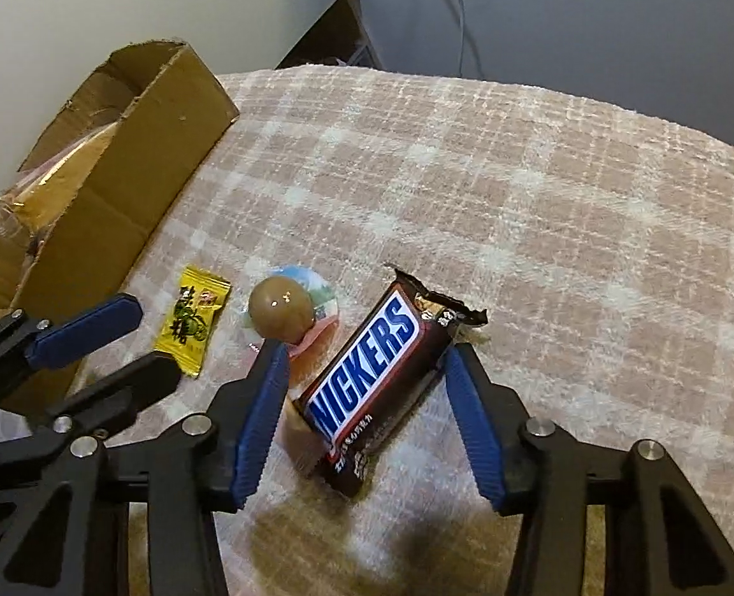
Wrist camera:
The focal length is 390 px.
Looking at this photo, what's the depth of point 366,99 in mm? About 187 mm.
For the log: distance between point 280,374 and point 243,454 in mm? About 37 mm.
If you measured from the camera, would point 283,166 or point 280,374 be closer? Point 280,374.
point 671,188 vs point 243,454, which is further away Point 671,188.
